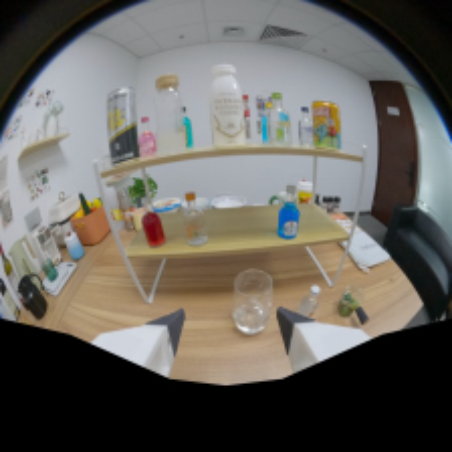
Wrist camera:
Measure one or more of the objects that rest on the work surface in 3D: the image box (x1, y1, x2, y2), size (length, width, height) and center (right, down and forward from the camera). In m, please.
clear drinking glass: [232, 268, 272, 335], [0.066, 0.064, 0.135], [0.046, 0.150, 0.295] m

